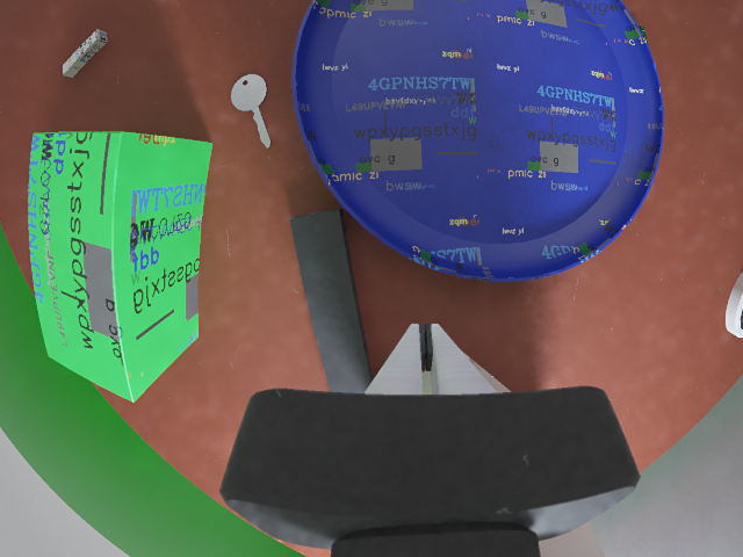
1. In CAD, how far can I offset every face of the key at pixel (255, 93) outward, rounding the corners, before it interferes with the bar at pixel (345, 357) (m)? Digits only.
0.052
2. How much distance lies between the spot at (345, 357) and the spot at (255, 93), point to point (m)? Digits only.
0.197
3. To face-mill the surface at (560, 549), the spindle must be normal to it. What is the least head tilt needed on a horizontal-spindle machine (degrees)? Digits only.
0
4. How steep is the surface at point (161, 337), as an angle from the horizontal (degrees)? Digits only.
90
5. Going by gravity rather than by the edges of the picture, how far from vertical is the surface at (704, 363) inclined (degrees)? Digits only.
90
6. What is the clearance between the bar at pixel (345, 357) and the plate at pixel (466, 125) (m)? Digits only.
0.008
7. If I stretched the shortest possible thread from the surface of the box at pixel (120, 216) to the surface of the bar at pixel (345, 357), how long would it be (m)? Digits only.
0.074
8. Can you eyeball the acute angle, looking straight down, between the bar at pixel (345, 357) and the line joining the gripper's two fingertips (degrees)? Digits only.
82
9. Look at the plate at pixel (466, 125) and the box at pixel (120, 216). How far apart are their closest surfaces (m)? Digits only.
0.072
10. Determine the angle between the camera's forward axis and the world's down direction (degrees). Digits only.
17
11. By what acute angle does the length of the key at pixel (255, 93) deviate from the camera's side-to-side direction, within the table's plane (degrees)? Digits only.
52
